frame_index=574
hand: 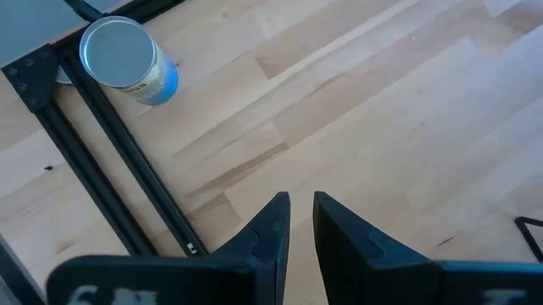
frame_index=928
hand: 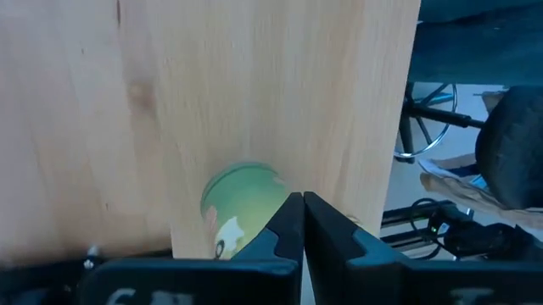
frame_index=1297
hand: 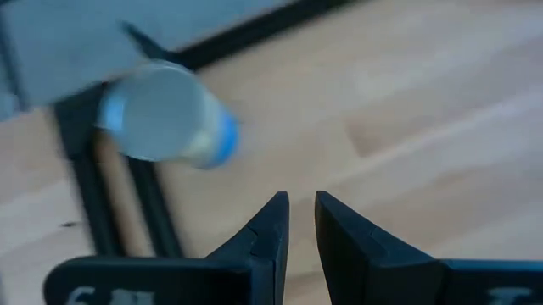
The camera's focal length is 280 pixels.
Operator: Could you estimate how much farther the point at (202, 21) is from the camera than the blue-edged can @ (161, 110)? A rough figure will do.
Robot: 11 cm.
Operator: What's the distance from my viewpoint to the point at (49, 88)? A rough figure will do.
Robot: 124 cm.
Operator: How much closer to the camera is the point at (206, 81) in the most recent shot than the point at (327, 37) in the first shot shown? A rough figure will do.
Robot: 10 cm.
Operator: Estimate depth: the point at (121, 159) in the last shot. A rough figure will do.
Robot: 28 cm.
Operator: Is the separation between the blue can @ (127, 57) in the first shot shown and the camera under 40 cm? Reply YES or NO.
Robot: YES.
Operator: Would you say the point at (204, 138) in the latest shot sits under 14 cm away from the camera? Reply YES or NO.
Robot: NO.
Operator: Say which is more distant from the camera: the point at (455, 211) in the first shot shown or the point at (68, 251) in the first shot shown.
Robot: The point at (455, 211) in the first shot shown.
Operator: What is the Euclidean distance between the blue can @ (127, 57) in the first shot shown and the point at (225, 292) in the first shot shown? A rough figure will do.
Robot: 29 cm.
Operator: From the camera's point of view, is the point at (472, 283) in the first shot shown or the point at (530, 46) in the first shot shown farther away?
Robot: The point at (530, 46) in the first shot shown.
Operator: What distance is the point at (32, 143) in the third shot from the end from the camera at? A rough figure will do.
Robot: 34 cm.
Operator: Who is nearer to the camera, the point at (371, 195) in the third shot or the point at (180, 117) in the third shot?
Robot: The point at (180, 117) in the third shot.
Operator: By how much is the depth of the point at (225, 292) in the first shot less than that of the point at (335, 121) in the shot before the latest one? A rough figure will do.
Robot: 18 cm.
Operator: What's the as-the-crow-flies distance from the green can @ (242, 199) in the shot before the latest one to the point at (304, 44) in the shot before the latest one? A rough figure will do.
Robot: 12 cm.
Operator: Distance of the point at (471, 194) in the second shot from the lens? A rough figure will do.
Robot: 102 cm.
